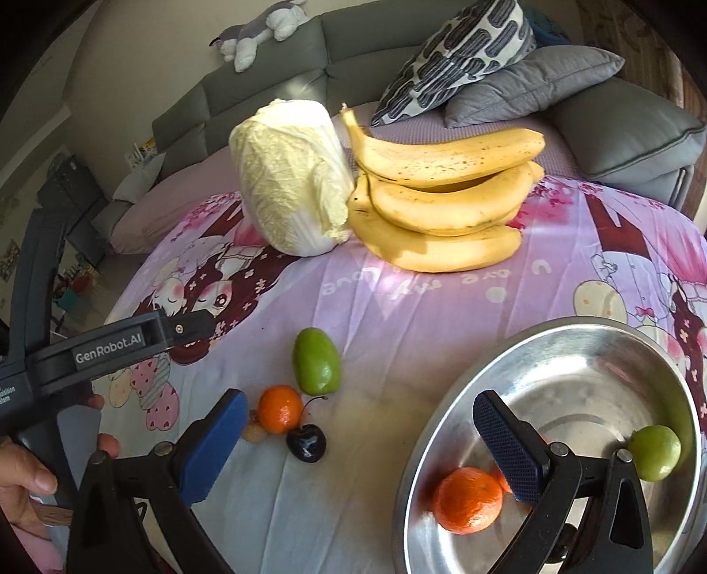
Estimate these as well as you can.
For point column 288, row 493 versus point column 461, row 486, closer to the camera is point column 461, row 486.
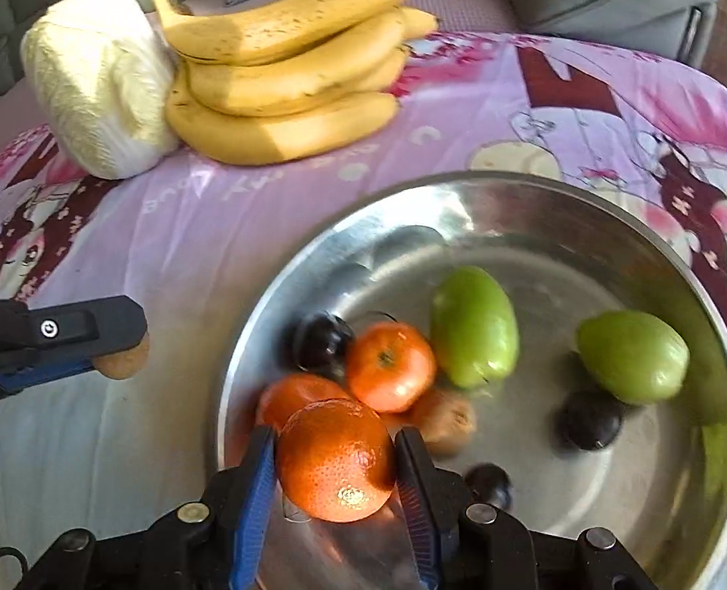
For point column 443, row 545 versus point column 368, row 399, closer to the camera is point column 443, row 545.
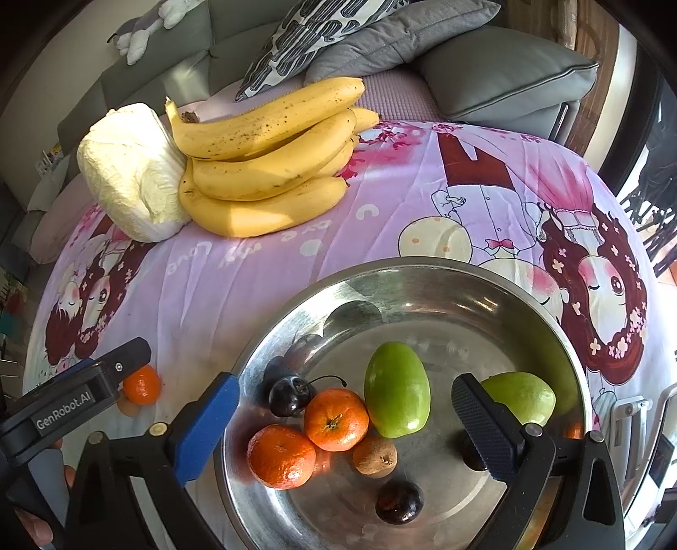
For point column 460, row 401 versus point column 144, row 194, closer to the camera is point column 460, row 401.
